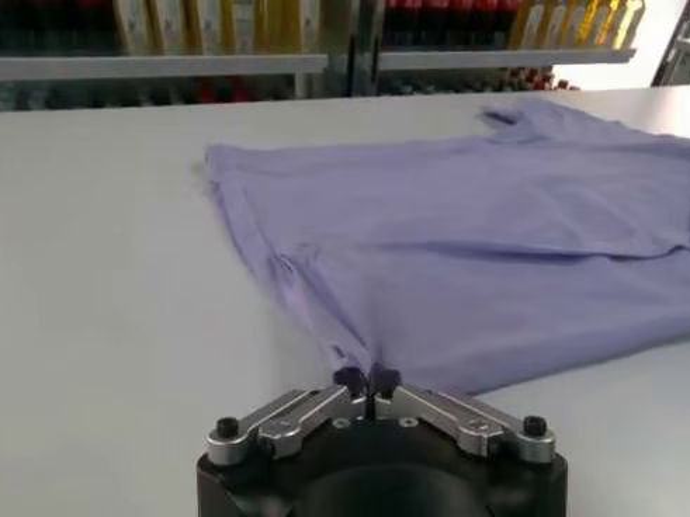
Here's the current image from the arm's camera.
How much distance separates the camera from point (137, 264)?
about 0.279 metres
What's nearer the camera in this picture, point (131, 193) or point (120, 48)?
point (131, 193)
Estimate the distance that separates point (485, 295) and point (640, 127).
about 0.444 metres
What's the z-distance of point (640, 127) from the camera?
about 0.569 metres
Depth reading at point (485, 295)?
about 0.278 metres
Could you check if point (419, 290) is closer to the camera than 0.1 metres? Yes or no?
no
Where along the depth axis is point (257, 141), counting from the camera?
about 0.425 metres
